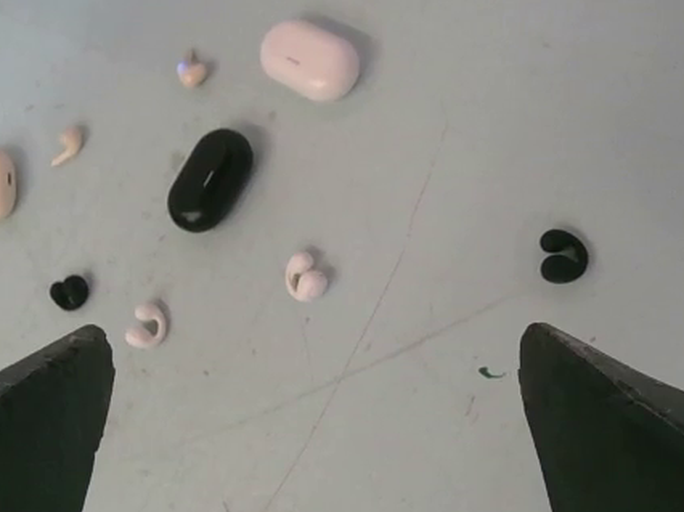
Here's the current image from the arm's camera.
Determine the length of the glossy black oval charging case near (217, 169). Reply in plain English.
About 6.5 centimetres.
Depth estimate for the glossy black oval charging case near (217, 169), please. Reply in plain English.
The camera is 40.7 centimetres from the glossy black oval charging case near (217, 169).
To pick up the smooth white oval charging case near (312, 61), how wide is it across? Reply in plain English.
I'd estimate 3.9 centimetres.
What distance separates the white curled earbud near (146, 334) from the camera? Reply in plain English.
Approximately 41.5 centimetres.
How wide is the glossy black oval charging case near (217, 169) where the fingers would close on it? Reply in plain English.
3.8 centimetres
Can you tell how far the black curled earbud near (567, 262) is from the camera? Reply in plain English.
About 33.0 centimetres from the camera.
